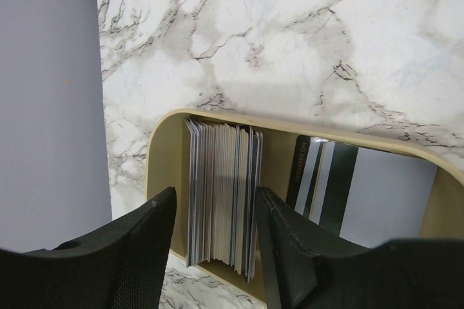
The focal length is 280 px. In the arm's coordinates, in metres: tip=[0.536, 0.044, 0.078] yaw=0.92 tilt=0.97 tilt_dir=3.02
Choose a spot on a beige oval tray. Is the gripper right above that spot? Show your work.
Beige oval tray: pixel (459, 218)
Where the gripper would land: (233, 188)
Gap right in the image: about 0.106 m
Gap up in the image: about -0.009 m
Image right, in the arm's axes = (cos(yaw), sin(yaw)) = (cos(0.92), sin(0.92)) = (0.606, 0.796)
Image up, in the arm's axes = (-sin(yaw), cos(yaw)) = (-0.796, 0.606)
Move = gap right * image right + gap up * image up = 0.106 * (0.606, 0.796) + (-0.009) * (-0.796, 0.606) = (0.071, 0.079) m
Goal = tip + move = (0.536, 0.044) + (0.071, 0.079) = (0.607, 0.123) m
Distance to move = sqrt(0.071^2 + 0.079^2) = 0.106 m
Lined up (within 0.02 m)? 0.106 >= 0.02, so no
